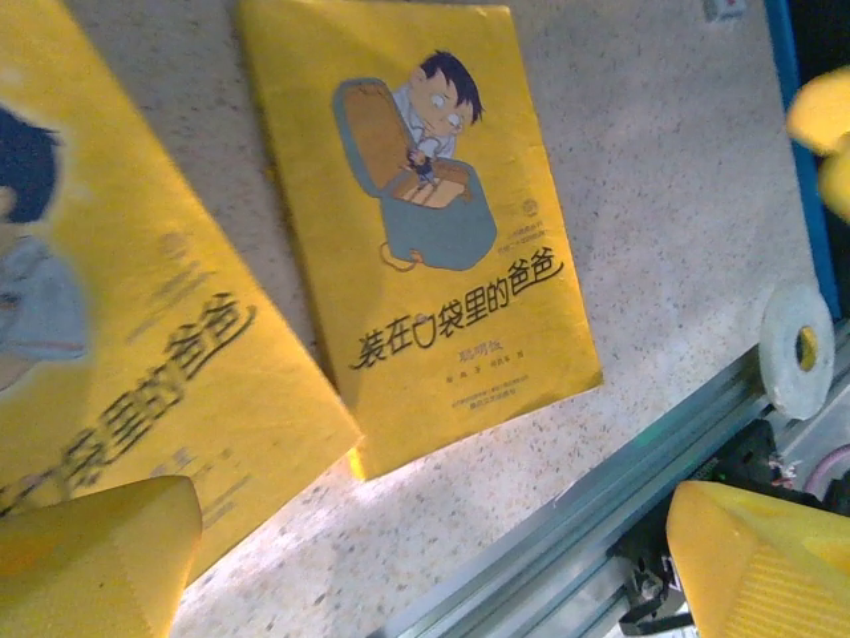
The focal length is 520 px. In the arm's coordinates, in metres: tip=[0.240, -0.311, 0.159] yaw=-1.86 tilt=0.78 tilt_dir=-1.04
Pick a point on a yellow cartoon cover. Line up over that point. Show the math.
Yellow cartoon cover: pixel (426, 219)
Going straight down, the gripper lands at: (252, 426)
Gap right in the image: about 0.080 m
Gap up in the image: about 0.092 m
Image right, in the arm's axes = (cos(yaw), sin(yaw)) = (cos(-1.86), sin(-1.86)) = (-0.285, -0.958)
Image up, in the arm's axes = (-sin(yaw), cos(yaw)) = (0.958, -0.285)
Move = gap right * image right + gap up * image up = 0.080 * (-0.285, -0.958) + 0.092 * (0.958, -0.285) = (0.065, -0.103) m
New position = tip + move = (0.240, -0.311) + (0.065, -0.103) = (0.305, -0.414) m
Length of the move = sqrt(0.065^2 + (-0.103)^2) = 0.122 m
Lined up already (within 0.02 m)? 0.122 >= 0.02, so no
